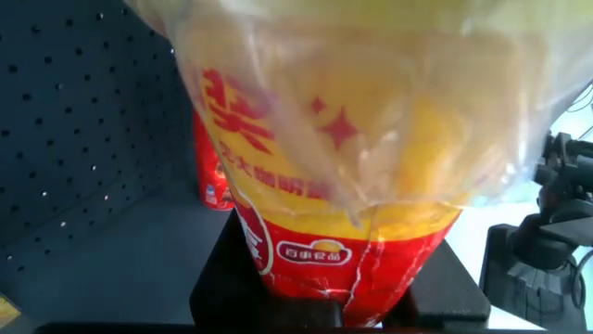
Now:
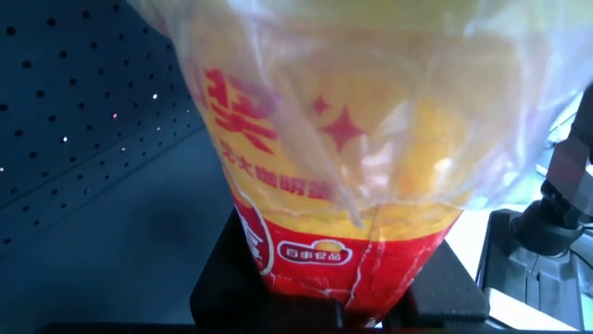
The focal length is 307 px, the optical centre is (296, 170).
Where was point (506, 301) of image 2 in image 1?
[504, 316]
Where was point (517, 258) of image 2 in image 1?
[516, 273]
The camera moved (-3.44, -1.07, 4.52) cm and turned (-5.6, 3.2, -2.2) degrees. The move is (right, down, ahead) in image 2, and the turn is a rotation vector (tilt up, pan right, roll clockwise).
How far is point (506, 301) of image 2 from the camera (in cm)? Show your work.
Same point in image 1: (504, 316)
Lens distortion: small
With the camera's turn undone = (504, 316) rotated by (5.6, -3.2, 2.2) degrees = (468, 283)
Parallax in x = 468 - 506 = -38 px
Pixels from centre = 468 - 296 = 172 px
Depth = (focal length * move right - pixels from centre * move ahead) / parallax = (307 * (-3.44) - 172 * 4.52) / (-38) = (-1056.08 - 777.44) / (-38) = -1833.52 / (-38) = 48.3 cm
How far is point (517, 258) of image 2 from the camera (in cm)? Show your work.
Same point in image 1: (516, 273)
Lens distortion: small
With the camera's turn undone = (516, 273) rotated by (5.6, -3.2, 2.2) degrees = (482, 245)
Parallax in x = 482 - 517 = -35 px
Pixels from centre = 482 - 296 = 186 px
Depth = (focal length * move right - pixels from centre * move ahead) / parallax = (307 * (-3.44) - 186 * 4.52) / (-35) = (-1056.08 - 840.72) / (-35) = -1896.8 / (-35) = 54.2 cm
